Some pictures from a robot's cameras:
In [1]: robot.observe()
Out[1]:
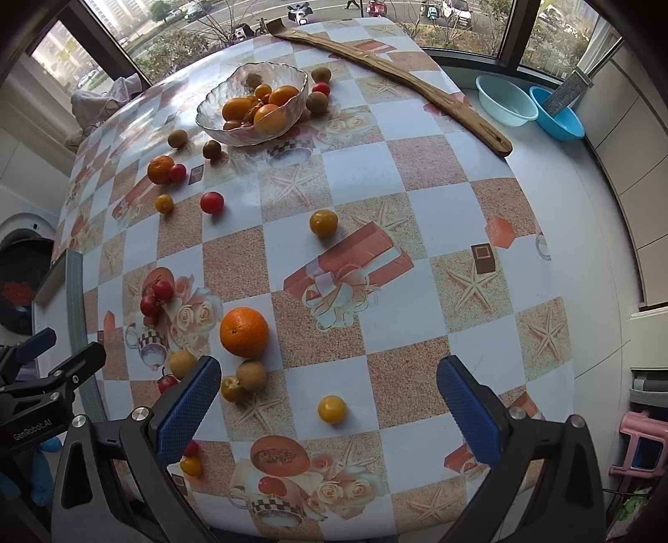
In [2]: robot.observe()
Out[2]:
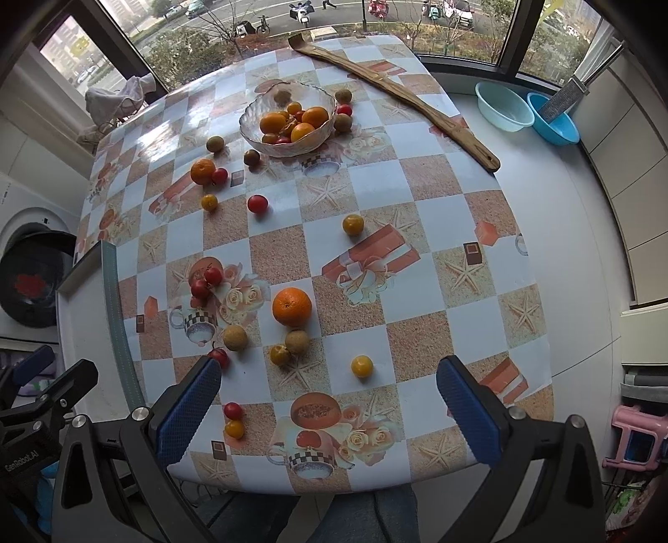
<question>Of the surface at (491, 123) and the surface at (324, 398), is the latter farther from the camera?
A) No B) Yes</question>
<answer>A) No</answer>
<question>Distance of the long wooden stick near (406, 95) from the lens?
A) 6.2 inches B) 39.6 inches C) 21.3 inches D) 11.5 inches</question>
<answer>D) 11.5 inches</answer>
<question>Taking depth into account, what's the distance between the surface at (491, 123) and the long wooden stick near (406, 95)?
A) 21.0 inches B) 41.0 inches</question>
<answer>B) 41.0 inches</answer>
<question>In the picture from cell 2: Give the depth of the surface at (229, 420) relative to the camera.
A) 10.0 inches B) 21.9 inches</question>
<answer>A) 10.0 inches</answer>
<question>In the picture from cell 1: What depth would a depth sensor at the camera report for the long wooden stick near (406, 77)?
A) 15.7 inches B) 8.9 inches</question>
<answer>B) 8.9 inches</answer>
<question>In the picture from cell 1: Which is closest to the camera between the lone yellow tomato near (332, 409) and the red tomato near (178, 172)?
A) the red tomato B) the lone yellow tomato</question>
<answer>B) the lone yellow tomato</answer>
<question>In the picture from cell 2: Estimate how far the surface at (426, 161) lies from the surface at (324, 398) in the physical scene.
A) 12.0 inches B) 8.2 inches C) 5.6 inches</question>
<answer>A) 12.0 inches</answer>
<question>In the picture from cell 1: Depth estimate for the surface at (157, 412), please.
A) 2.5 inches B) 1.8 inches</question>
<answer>A) 2.5 inches</answer>
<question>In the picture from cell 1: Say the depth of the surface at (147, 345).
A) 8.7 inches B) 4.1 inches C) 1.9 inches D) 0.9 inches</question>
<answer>A) 8.7 inches</answer>
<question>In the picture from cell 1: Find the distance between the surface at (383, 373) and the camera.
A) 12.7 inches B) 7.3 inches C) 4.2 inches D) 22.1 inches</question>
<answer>B) 7.3 inches</answer>
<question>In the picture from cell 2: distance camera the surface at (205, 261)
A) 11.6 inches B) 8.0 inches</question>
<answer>A) 11.6 inches</answer>
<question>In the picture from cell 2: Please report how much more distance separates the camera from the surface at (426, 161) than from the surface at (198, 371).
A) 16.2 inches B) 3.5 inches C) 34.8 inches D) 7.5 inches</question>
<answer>D) 7.5 inches</answer>
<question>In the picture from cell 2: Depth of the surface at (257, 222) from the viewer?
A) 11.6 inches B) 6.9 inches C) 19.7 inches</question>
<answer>A) 11.6 inches</answer>
